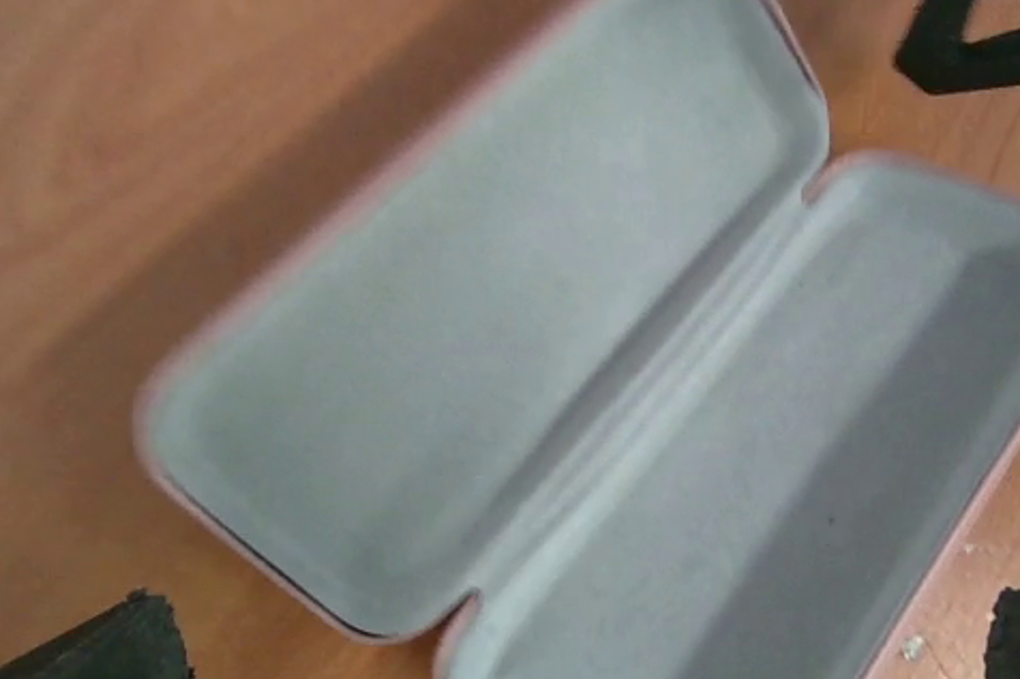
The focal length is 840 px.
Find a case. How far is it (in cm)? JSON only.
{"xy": [633, 382], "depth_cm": 18.5}
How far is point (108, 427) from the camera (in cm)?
17.0
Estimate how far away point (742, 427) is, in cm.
18.8
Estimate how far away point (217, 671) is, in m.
0.16
